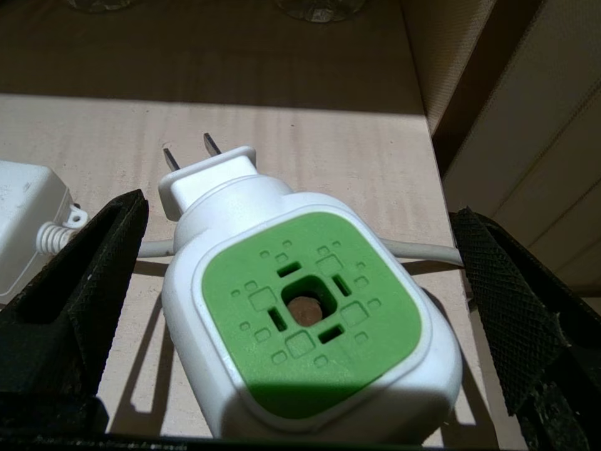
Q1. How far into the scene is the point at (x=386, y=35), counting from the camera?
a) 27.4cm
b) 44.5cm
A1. a) 27.4cm

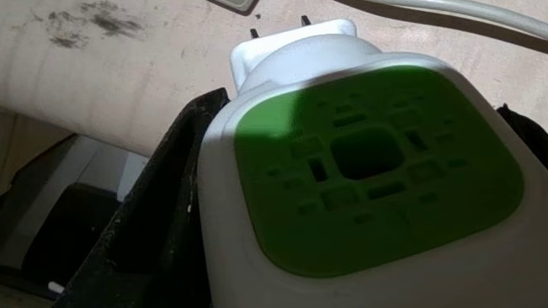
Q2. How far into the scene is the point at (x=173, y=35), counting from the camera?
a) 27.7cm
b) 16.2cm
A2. a) 27.7cm

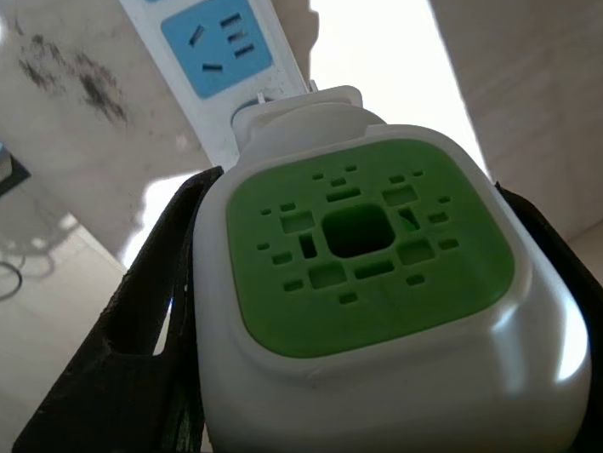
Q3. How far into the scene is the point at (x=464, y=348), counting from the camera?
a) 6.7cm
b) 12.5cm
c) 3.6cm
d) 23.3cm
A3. a) 6.7cm

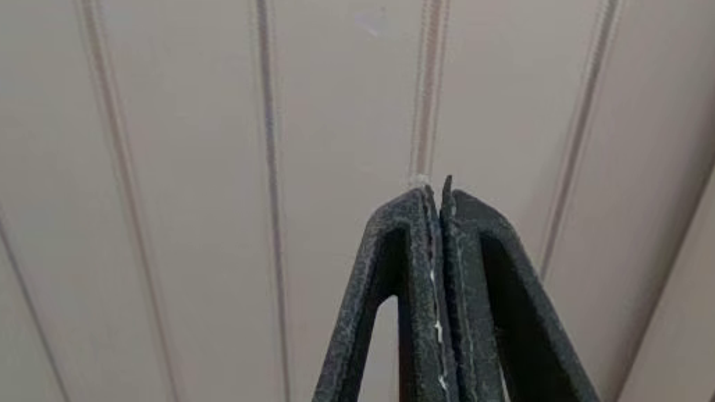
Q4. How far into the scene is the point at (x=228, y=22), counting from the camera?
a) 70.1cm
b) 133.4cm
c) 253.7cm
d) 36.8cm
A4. a) 70.1cm

